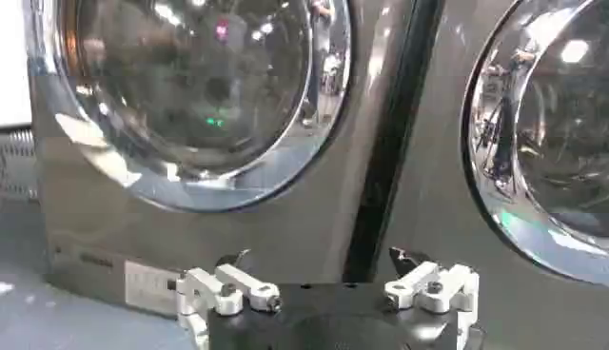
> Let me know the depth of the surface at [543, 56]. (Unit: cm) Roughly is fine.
53 cm
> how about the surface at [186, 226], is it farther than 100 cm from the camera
no
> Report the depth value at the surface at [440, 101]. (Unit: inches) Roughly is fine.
23 in
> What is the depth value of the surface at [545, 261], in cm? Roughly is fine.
56 cm
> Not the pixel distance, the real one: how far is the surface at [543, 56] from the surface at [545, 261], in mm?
356 mm
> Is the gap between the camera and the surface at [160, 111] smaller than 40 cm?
no
